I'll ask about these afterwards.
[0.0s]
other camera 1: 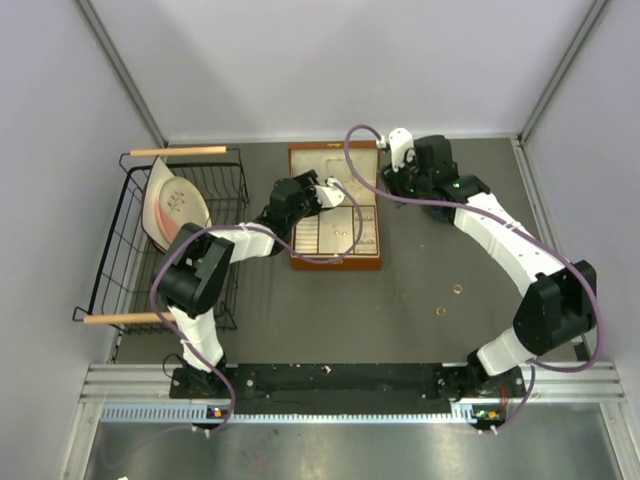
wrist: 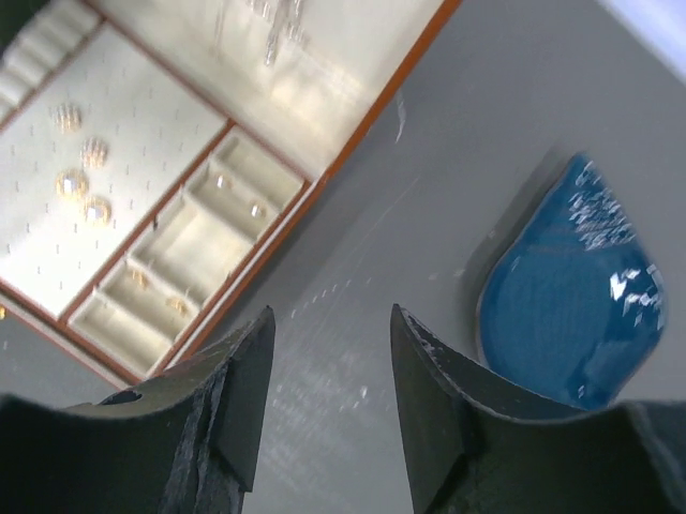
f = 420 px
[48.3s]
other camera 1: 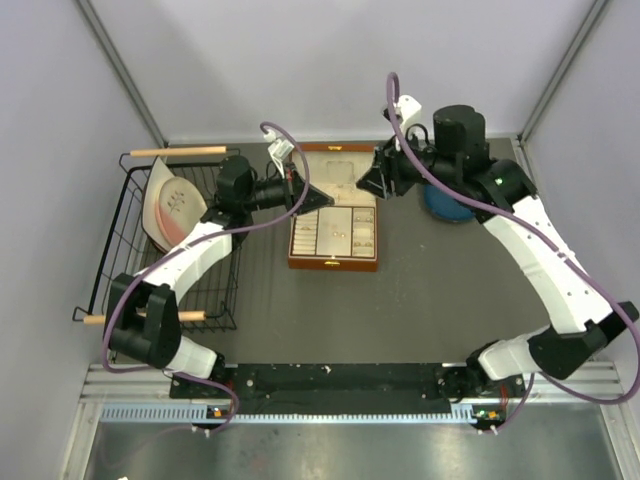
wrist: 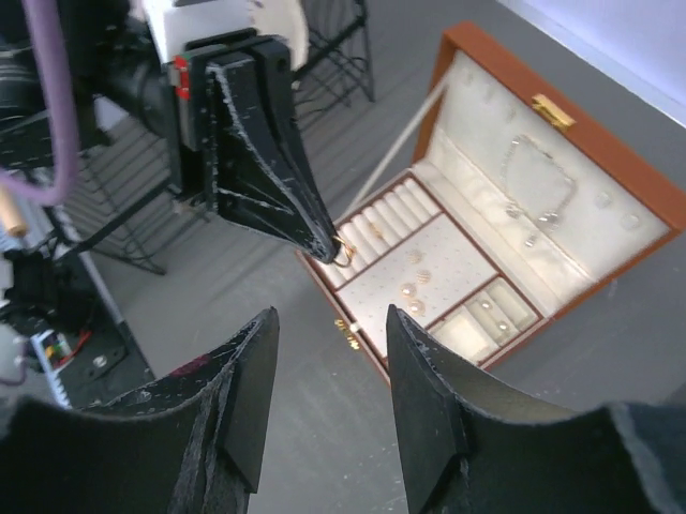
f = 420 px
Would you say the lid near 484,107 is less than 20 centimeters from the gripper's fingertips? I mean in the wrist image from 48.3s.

no

